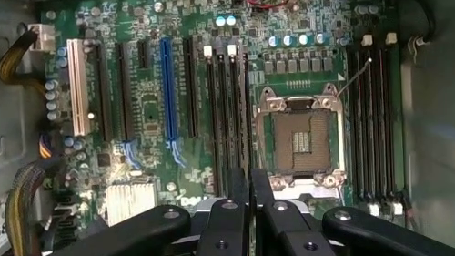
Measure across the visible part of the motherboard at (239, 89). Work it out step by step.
Physical size ≈ 31.9 cm
Edge pixels: (46, 98), (399, 83)
Size in pixels = sqrt((399 - 46)^2 + (98 - 83)^2) = 353 px
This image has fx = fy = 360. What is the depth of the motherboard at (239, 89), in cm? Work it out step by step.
Depth = focal length * physical size / size in pixels = 360 * 31.9 / 353 = 32.5 cm
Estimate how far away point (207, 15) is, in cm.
32.4
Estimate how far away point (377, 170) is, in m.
0.32
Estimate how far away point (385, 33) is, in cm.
31.6
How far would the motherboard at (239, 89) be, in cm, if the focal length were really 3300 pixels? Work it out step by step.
Depth = focal length * physical size / size in pixels = 3300 * 31.9 / 353 = 298.2 cm
